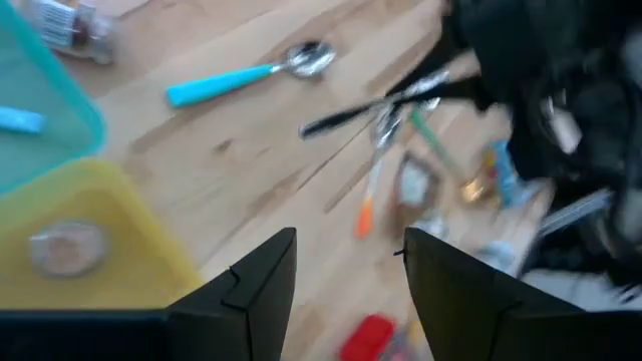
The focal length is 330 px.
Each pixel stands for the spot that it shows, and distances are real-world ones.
How long would a straight line from the spot at column 21, row 299 to the spot at column 250, row 89 be?
25.4 cm or so.
Can you measure the spot at column 381, row 18 to the spot at column 396, row 143?
I'd say 18.3 cm.
Find the distance between the spot at column 321, row 141 and the spot at column 489, row 166.
About 32.2 cm.
